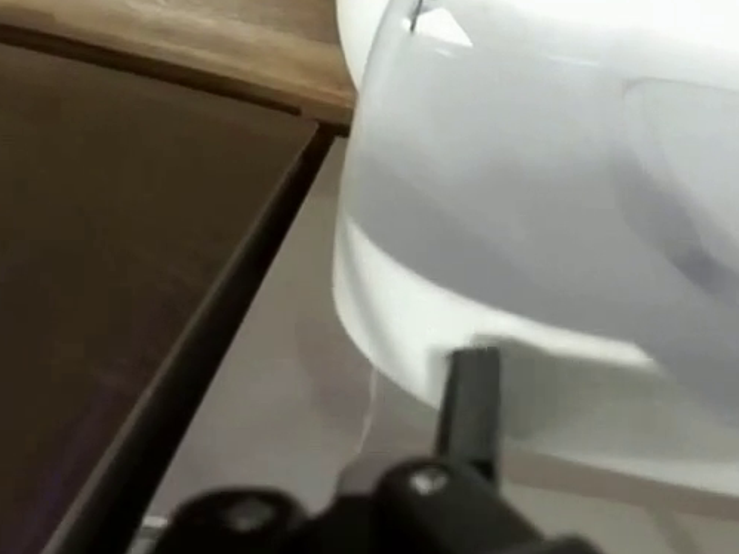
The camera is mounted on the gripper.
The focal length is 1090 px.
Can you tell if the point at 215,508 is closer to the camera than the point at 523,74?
yes

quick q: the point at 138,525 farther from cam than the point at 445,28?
no

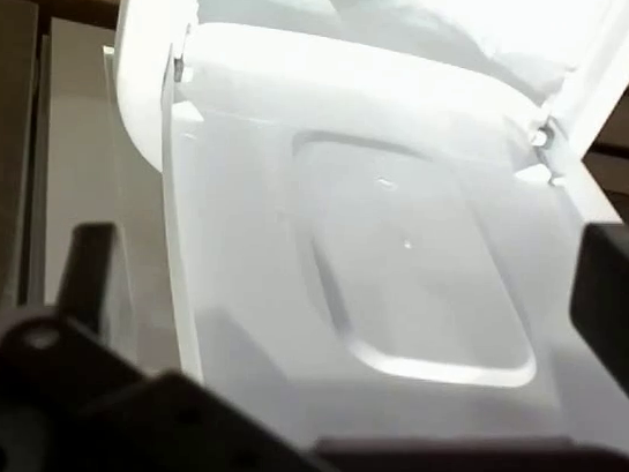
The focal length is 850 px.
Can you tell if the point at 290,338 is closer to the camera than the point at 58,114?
yes

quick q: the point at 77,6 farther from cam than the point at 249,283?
yes

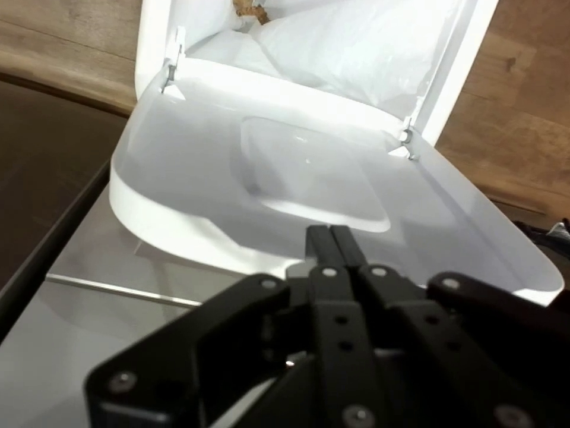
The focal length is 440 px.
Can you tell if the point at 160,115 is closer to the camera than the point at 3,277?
no

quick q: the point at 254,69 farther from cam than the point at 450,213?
yes

